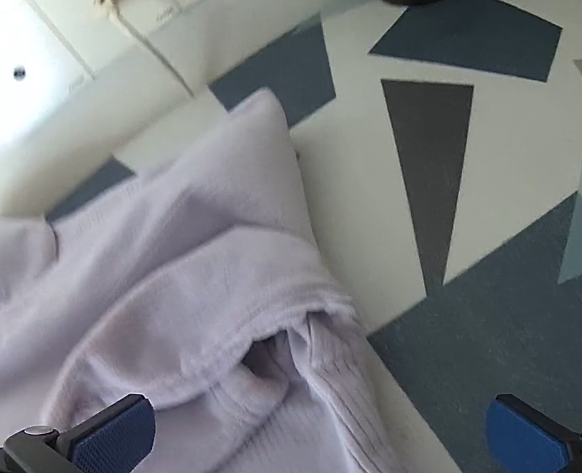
Input: Please tell me the depth of the patterned table at [520, 347] as seen from the camera. [inches] Round it.
Output: ~7 inches
Input: I need to know which is nearer the camera, the spot at pixel [483, 98] or the spot at pixel [421, 47].
Output: the spot at pixel [483, 98]
Input: Please tell me the depth of the spot at pixel [109, 210] as seen from the camera. [inches] Round it.
Output: ~14 inches
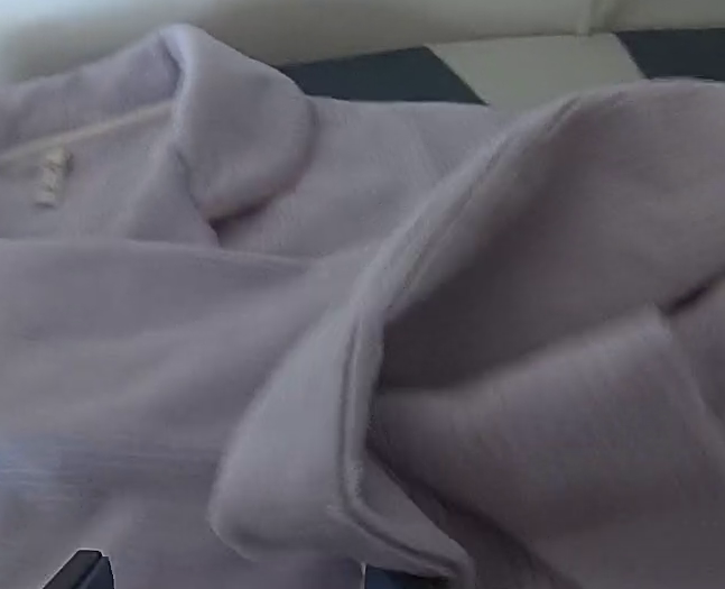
Input: Please tell me the depth of the spot at pixel [57, 515] as seen from the camera. [inches] Round it.
Output: ~8 inches
Input: Please tell me the depth of the spot at pixel [443, 19] as seen from the camera. [inches] Round it.
Output: ~16 inches
